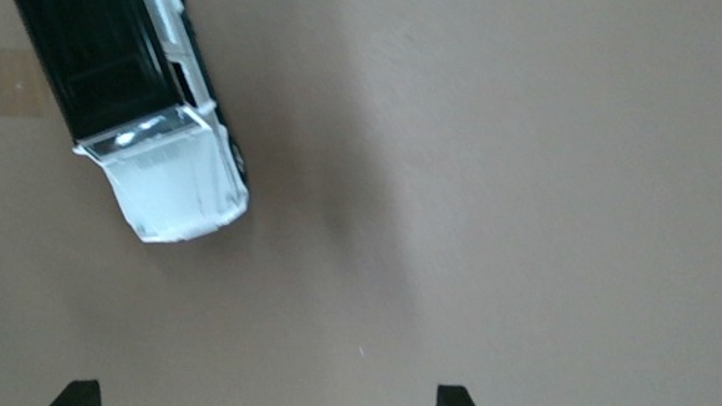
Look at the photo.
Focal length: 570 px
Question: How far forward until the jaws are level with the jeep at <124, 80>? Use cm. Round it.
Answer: 5

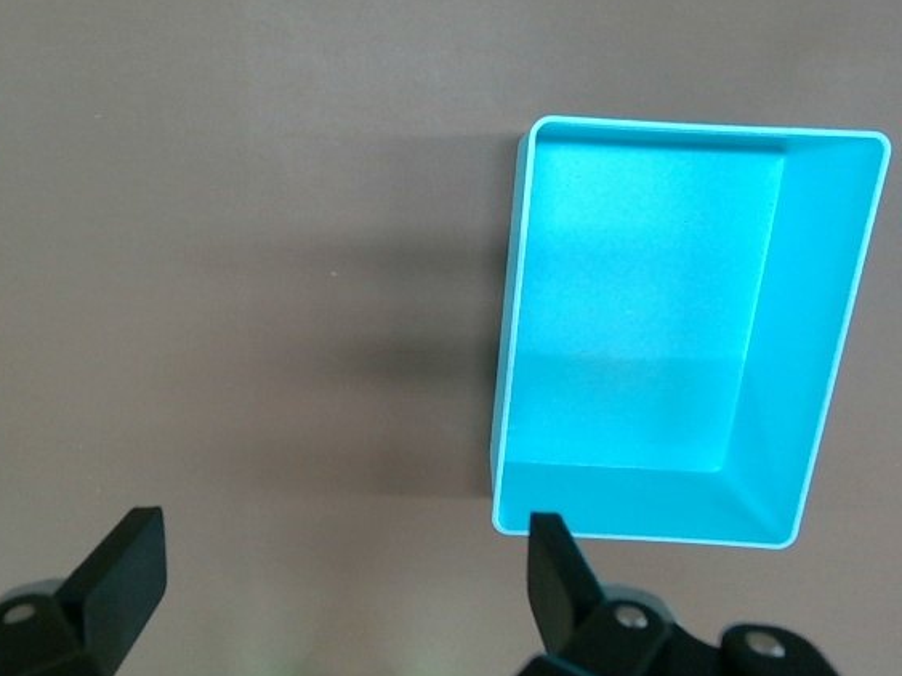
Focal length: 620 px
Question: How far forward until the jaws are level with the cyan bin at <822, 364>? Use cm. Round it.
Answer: 29

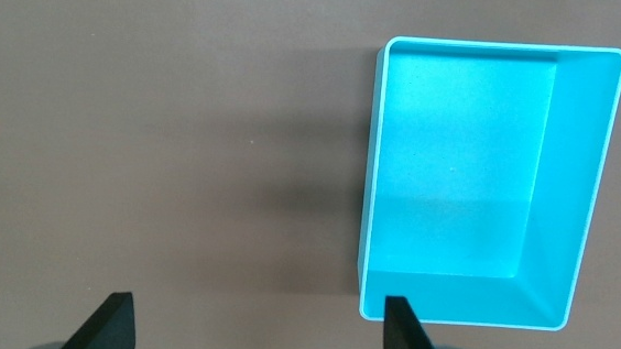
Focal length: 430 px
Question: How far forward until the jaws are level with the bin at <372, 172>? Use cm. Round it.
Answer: 31

